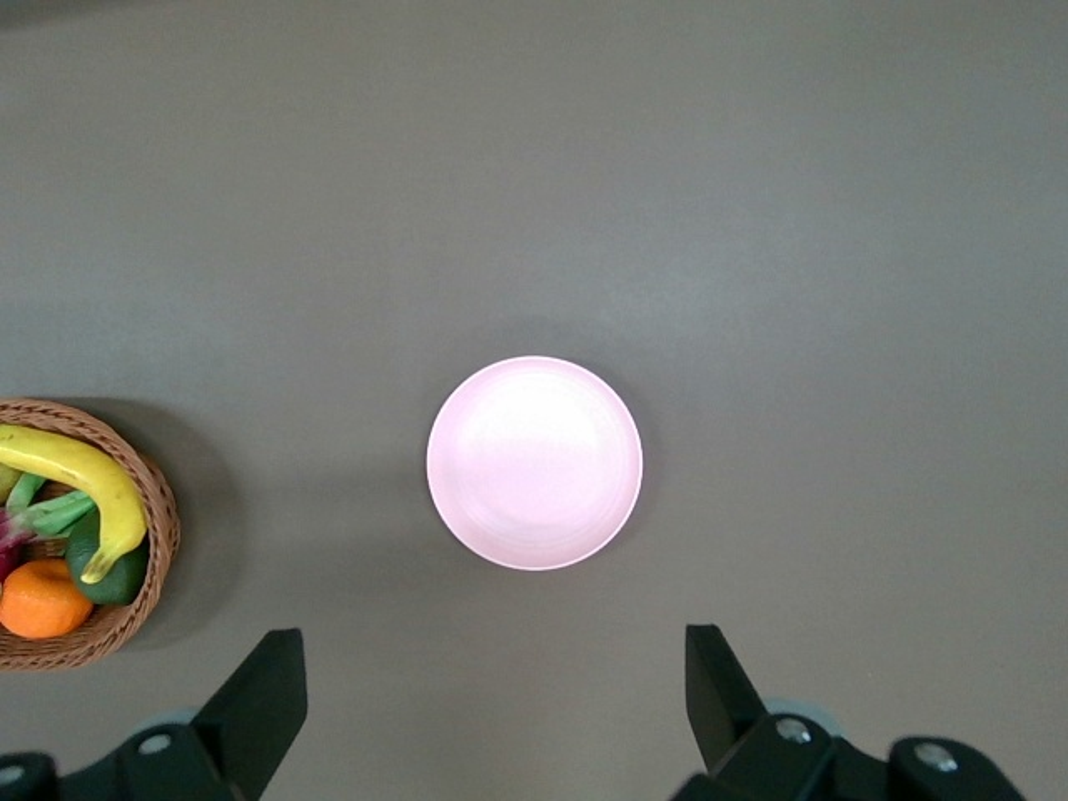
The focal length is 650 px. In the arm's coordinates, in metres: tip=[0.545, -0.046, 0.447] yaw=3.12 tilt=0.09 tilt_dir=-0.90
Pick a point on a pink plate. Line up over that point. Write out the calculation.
Pink plate: pixel (534, 463)
Going straight down, the gripper lands at: (550, 444)
Gap right in the picture ≈ -0.015 m
Gap up in the picture ≈ -0.017 m
Picture right, in the arm's axes = (cos(yaw), sin(yaw)) = (cos(3.12), sin(3.12)) = (-1.000, 0.022)
Picture up, in the arm's axes = (-sin(yaw), cos(yaw)) = (-0.022, -1.000)
Move = gap right × picture right + gap up × picture up = -0.015 × (-1.000, 0.022) + (-0.017) × (-0.022, -1.000) = (0.015, 0.017) m
Target = tip + move = (0.545, -0.046) + (0.015, 0.017) = (0.560, -0.029) m
Length of the move = √(0.015² + 0.017²) = 0.023 m
Lined up already (within 0.02 m)? 0.023 ≥ 0.02, so no
